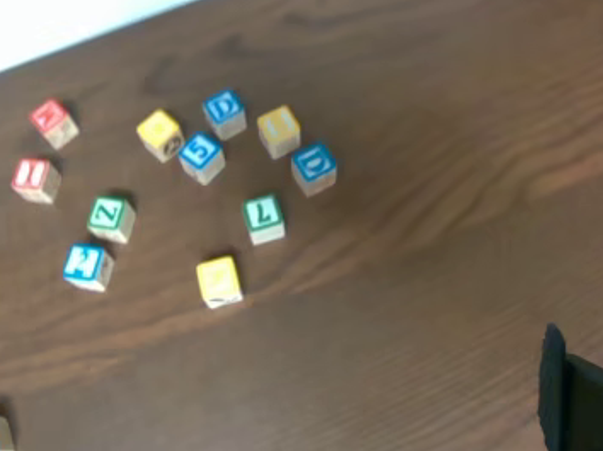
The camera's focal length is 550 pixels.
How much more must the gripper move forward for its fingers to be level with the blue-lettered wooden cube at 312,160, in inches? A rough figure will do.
15 inches.
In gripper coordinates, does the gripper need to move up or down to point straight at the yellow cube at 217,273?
Down.
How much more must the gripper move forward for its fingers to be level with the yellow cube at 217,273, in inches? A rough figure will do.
13 inches.
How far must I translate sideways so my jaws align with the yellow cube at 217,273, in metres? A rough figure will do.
Left 0.03 metres.
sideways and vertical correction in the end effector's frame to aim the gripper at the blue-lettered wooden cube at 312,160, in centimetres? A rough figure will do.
Right 5 centimetres, down 9 centimetres.
